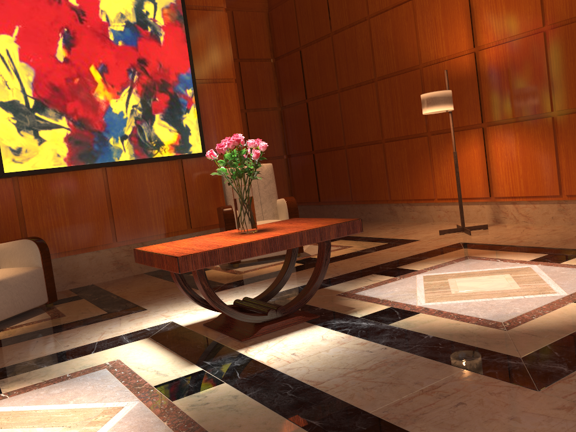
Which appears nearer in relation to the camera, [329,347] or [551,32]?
[329,347]

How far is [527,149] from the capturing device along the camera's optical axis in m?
5.45

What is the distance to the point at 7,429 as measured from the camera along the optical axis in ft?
7.42

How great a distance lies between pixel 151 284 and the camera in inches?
199

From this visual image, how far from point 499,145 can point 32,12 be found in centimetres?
474

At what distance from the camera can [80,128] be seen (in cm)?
533

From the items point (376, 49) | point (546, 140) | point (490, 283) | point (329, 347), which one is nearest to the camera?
point (329, 347)

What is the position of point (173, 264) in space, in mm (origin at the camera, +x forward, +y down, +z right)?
(2747, 238, -561)

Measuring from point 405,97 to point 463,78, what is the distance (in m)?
0.91

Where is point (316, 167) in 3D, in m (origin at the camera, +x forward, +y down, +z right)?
(8.59, -0.75, 0.44)

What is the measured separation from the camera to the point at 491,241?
4.94 m

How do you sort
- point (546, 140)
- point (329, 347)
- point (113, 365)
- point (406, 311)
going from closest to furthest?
point (329, 347) < point (113, 365) < point (406, 311) < point (546, 140)

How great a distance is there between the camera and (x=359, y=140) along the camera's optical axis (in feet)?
24.9

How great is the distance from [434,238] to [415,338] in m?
3.00

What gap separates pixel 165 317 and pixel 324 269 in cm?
119

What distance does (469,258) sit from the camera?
14.2ft

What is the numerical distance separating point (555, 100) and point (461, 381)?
12.9 feet

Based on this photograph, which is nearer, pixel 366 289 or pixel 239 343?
pixel 239 343

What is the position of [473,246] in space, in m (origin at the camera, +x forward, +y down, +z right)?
(4.82, 0.27, 1.63)

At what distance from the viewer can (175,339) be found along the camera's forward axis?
321cm

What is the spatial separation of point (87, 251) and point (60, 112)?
1354mm

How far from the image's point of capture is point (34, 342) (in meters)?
3.58

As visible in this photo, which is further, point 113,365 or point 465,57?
point 465,57
